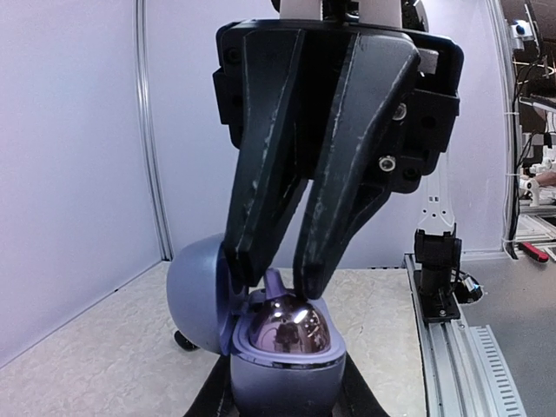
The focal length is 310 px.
the surface at [16, 258] distance from lens (millimeters): 467
far object the surface at [126, 208] vs the surface at [344, 184]: surface at [126, 208]
camera range to the surface at [208, 90] (millimeters): 806
